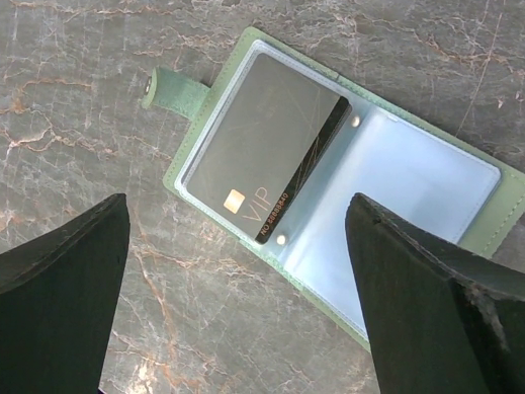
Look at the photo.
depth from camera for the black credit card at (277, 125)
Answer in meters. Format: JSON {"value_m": 0.223}
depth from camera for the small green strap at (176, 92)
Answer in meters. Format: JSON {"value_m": 0.235}
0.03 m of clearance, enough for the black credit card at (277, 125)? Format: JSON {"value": false}
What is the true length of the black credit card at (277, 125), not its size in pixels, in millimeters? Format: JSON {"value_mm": 84}
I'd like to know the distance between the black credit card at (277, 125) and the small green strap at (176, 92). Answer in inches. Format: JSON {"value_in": 2.3}
